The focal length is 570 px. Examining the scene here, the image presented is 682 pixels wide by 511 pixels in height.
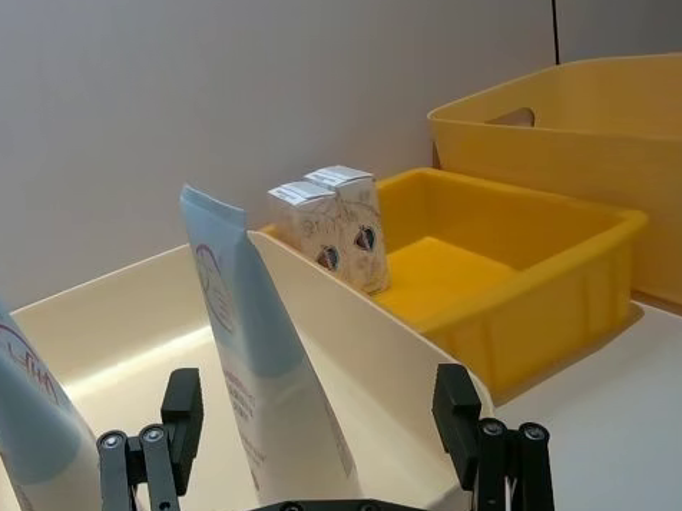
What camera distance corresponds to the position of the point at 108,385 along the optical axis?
441 mm

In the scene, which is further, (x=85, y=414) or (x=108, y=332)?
(x=108, y=332)

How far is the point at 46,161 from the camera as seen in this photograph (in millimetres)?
409

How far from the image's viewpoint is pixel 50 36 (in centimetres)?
39.0

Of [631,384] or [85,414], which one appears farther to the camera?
[85,414]

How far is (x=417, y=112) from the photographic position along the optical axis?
21.37 inches

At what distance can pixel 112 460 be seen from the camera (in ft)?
0.471

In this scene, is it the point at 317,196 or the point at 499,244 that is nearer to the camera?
the point at 317,196

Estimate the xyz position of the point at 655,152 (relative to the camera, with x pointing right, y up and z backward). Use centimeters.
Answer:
(17.7, 5.8, -33.2)

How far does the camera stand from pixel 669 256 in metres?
0.359

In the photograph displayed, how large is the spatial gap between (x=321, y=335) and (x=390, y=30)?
285 millimetres

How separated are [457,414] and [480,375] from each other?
16.6 cm

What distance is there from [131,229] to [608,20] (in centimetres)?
52.7

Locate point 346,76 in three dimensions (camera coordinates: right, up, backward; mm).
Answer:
(4, 156, -501)

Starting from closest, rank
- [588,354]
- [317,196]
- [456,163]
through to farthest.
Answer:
[588,354] < [317,196] < [456,163]

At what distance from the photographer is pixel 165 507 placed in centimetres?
13.5

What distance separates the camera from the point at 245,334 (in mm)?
202

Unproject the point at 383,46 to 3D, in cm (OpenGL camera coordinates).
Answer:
(3.6, 18.4, -50.9)

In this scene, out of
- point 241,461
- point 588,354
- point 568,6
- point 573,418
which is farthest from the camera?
point 568,6

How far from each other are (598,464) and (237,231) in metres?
0.220

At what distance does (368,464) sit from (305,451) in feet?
0.306

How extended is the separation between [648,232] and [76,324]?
41.8 cm

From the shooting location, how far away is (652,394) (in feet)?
1.043
